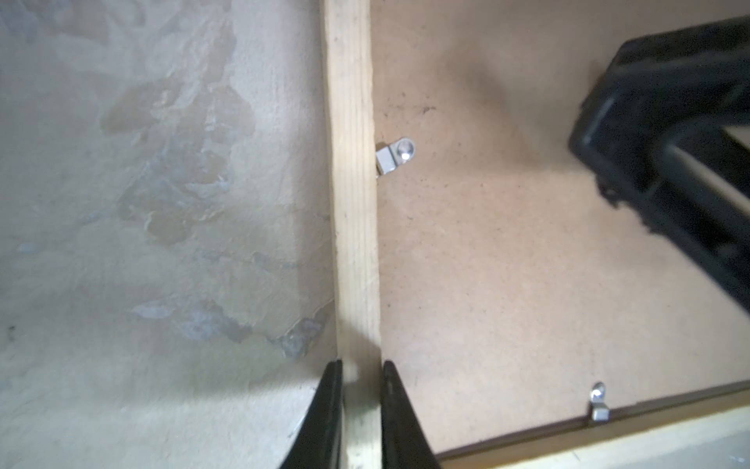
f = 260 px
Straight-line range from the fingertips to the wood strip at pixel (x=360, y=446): 0.9 inches.
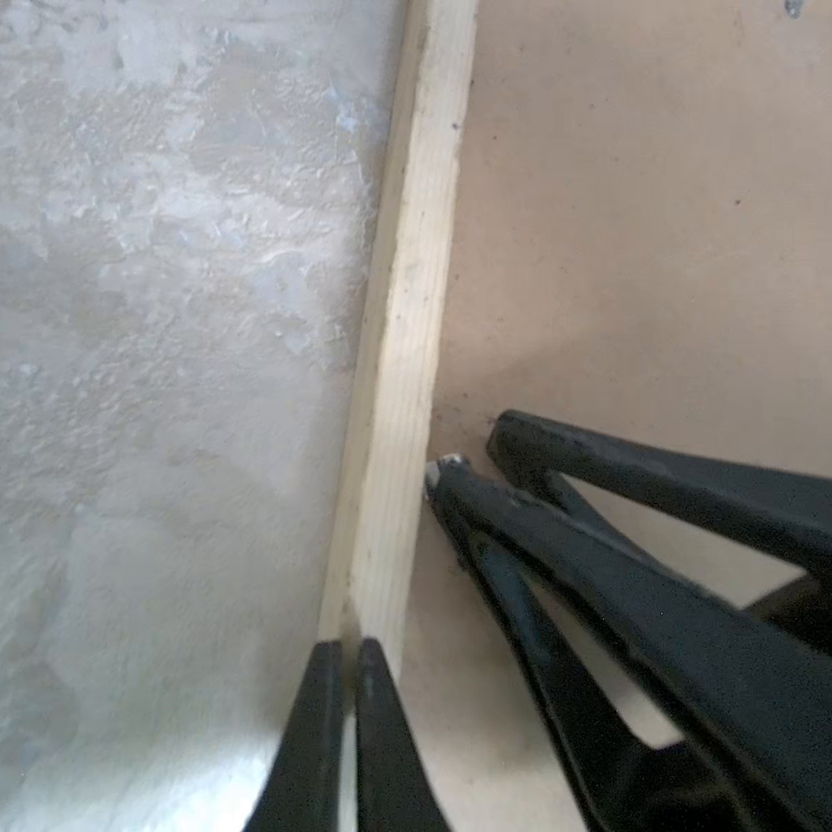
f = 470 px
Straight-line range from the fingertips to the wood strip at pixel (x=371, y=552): 0.9 inches.
